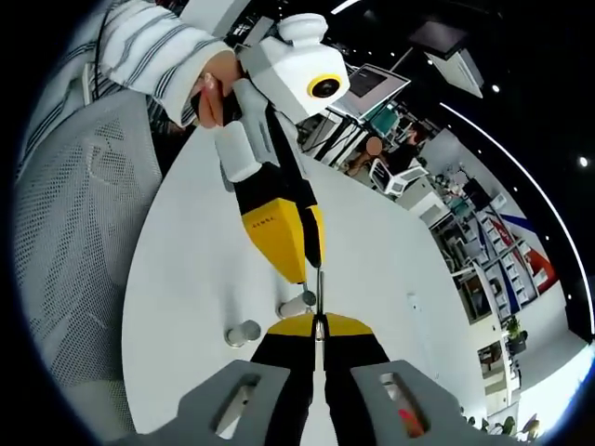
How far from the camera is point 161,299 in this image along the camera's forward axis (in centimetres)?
16.4

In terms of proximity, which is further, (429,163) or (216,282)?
(429,163)

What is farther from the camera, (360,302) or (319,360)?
(360,302)

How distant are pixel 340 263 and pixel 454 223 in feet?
17.20

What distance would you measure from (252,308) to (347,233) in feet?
0.95

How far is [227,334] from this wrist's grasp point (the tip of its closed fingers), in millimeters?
132

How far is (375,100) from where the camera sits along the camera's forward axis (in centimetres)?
54.2

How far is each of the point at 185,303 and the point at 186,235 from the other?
94 mm

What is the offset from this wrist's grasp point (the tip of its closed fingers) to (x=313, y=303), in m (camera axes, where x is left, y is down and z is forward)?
(0.000, 0.022, 0.082)

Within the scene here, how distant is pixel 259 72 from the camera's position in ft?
0.31

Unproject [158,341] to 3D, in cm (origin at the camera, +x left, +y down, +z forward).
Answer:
(15.9, 11.9, 13.4)

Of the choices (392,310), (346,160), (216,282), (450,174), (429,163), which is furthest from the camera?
(429,163)

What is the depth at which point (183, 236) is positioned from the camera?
22.6 centimetres

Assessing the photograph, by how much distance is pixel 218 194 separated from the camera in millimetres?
305

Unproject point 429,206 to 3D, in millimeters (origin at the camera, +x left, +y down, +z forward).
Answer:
(-2278, -401, 3242)

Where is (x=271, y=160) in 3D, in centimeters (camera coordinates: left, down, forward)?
(2.2, -3.9, 10.7)

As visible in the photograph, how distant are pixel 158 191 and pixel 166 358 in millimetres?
233

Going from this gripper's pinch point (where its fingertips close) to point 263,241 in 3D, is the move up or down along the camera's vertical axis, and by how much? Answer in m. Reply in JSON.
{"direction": "up", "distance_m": 0.054}

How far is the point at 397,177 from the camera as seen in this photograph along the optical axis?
2082mm

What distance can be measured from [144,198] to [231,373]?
0.29 metres

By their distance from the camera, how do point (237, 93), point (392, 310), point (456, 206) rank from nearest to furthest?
point (237, 93) < point (392, 310) < point (456, 206)

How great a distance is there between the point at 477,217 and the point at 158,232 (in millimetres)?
5882

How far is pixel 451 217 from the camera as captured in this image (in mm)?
4170

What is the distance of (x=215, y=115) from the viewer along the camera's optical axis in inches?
5.14

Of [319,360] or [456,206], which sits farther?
[456,206]

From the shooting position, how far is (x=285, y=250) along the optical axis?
107 mm

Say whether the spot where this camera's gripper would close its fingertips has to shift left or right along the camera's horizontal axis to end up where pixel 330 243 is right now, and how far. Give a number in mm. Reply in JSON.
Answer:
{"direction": "right", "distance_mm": 38}
